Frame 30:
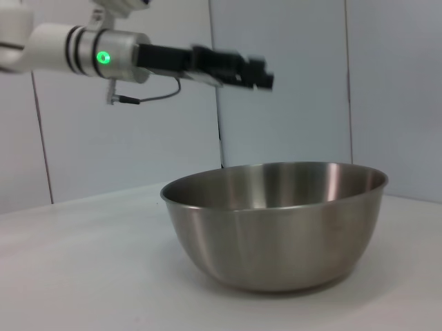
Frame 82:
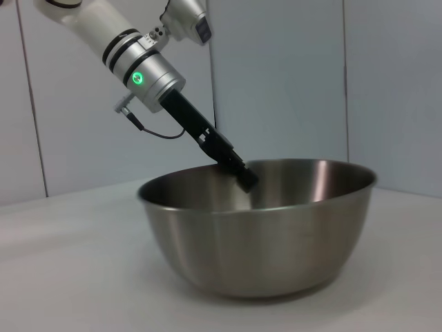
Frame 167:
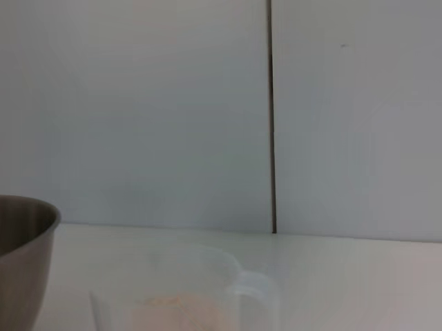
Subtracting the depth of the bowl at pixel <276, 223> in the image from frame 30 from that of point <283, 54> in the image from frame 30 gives forty-seven centimetres.
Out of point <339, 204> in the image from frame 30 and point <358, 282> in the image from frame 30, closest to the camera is point <339, 204> in the image from frame 30.
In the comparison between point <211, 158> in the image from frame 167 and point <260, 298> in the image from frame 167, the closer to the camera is point <260, 298> in the image from frame 167.
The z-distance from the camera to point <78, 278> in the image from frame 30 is forty-four centimetres.
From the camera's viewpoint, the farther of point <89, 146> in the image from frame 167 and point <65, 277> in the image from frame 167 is point <89, 146> in the image from frame 167.
